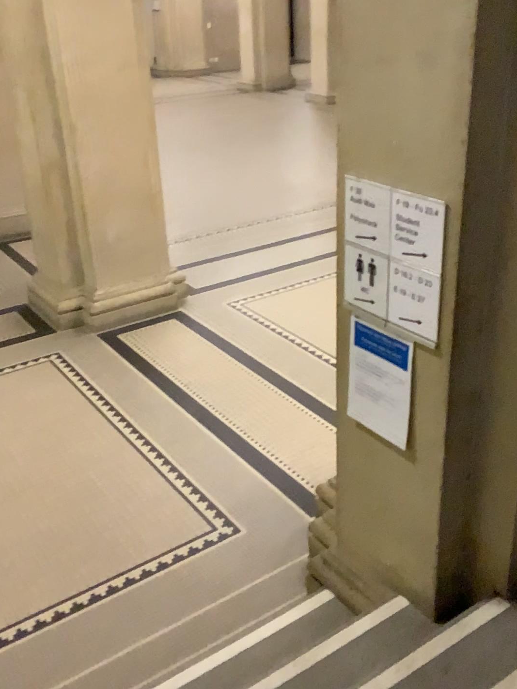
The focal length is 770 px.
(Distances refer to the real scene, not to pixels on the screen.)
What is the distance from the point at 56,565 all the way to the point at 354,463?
1546mm

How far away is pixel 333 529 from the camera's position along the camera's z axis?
3.09 meters

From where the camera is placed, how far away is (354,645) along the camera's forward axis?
2629 millimetres

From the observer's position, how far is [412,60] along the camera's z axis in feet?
6.70

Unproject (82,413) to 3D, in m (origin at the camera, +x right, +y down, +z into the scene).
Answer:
(-1.07, 0.42, 4.72)

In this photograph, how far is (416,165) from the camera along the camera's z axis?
2.14 metres

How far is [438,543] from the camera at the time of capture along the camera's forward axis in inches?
103

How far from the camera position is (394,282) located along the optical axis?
237cm

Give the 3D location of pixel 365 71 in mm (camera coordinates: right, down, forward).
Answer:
(311, -793, 2198)

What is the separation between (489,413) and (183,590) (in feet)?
5.48

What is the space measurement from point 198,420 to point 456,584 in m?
2.17

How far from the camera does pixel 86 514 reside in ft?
12.6

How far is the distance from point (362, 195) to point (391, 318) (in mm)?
401

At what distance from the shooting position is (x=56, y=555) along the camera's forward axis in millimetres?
3587

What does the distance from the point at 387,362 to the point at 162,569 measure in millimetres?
1618

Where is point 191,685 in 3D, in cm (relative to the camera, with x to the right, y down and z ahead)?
(-23, 119, 272)

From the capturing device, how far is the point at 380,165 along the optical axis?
2.27 metres
